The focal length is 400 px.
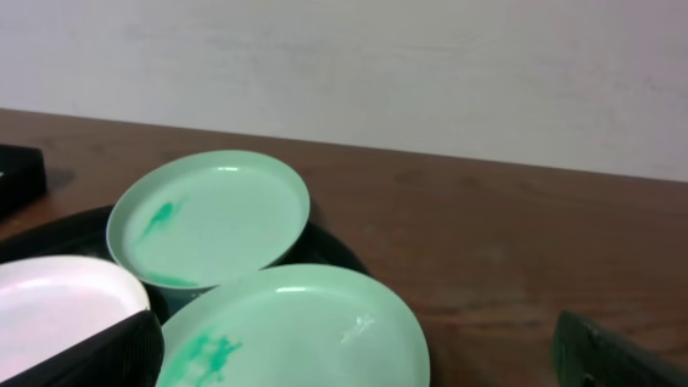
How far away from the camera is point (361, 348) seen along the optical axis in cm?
26.8

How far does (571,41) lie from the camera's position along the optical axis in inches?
19.62

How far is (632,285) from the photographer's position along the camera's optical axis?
0.365m

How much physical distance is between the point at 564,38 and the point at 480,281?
348 mm

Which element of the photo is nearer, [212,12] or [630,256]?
[630,256]

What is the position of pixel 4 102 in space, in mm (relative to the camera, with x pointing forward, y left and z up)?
(677, 577, 154)

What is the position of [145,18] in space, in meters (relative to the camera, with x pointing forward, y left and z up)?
(0.572, 0.285, 0.250)

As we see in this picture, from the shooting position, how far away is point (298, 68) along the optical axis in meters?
0.571

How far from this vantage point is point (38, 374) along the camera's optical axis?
0.209 ft

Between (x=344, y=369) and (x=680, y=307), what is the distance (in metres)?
0.311

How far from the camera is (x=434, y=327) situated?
12.24 inches

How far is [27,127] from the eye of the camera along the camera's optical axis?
616 millimetres

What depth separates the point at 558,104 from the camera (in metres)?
0.538

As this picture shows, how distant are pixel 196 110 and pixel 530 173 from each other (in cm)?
51.5

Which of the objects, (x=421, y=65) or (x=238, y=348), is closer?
(x=238, y=348)

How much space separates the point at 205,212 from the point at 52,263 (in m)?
0.129

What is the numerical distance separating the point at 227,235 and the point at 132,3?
1.339 ft

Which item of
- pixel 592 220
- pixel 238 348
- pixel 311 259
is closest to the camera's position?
pixel 238 348

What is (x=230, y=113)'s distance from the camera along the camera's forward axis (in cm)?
62.2

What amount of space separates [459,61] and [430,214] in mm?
224

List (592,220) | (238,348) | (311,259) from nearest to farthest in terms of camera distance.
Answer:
(238,348) → (311,259) → (592,220)

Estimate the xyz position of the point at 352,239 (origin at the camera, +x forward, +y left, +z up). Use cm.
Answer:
(40.8, -0.9, -4.7)

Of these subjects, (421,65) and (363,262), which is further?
(421,65)
